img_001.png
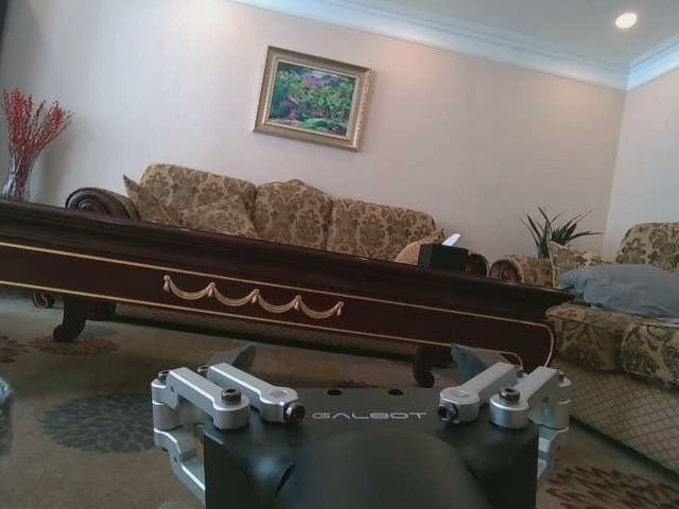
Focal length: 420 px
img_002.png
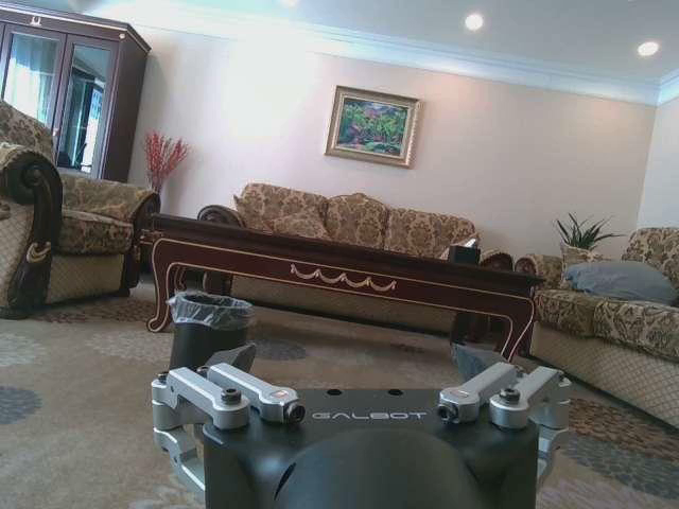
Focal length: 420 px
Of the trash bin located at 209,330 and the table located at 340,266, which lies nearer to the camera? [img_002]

the trash bin

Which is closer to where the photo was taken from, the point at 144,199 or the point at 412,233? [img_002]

the point at 144,199

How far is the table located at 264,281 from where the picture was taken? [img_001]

1.05 m

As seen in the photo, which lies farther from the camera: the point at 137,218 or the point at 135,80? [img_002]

the point at 135,80

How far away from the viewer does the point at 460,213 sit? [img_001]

3.29 m

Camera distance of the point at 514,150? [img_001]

3.34 m

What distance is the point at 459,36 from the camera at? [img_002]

3.63 m

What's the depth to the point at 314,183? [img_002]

3.86 m

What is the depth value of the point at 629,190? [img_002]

3.83 m

